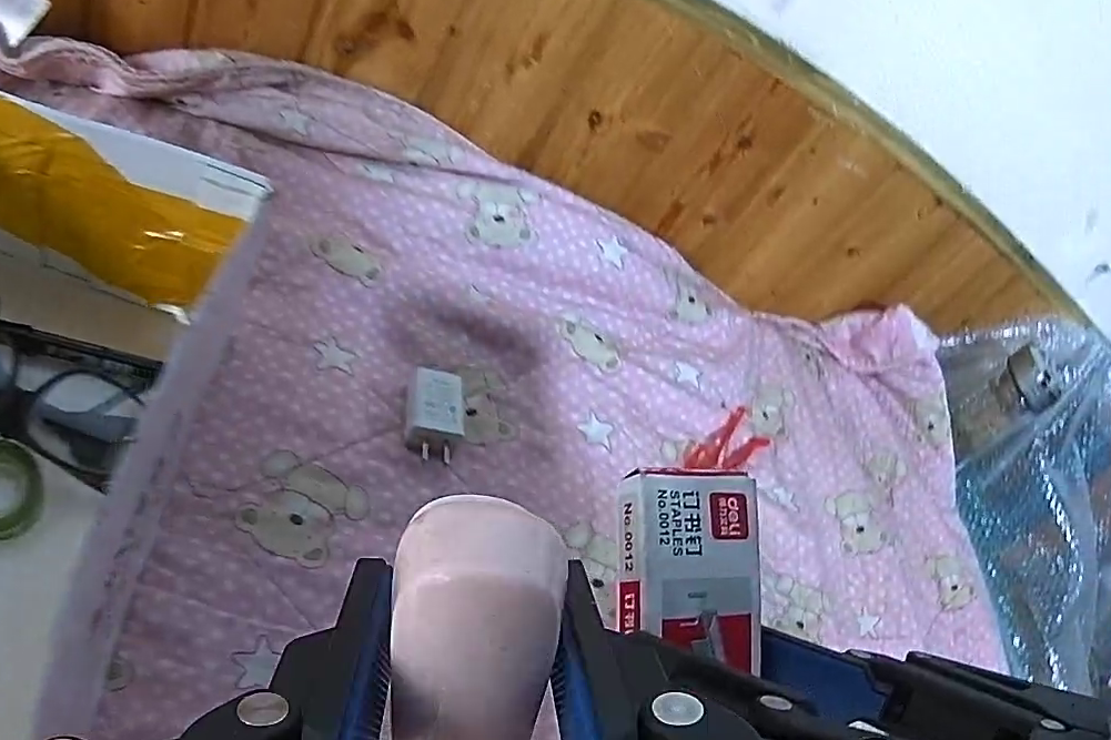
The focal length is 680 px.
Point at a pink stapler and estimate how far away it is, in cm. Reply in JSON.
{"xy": [468, 661], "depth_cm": 9.1}
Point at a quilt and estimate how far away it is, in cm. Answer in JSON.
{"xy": [690, 340], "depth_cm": 54.7}
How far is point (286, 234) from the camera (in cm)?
41.6
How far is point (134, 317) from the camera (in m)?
0.357
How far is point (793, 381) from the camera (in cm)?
56.6
